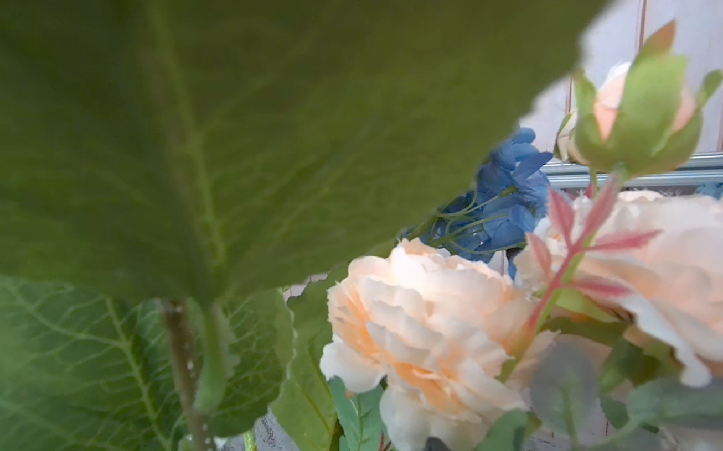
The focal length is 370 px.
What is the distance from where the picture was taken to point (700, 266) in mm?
111

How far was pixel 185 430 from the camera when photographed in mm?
79

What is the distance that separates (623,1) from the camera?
50.3 cm

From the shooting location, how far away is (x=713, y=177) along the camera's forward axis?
450mm

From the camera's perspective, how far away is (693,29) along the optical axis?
1.570 feet

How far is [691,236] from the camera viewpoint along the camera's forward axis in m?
0.115
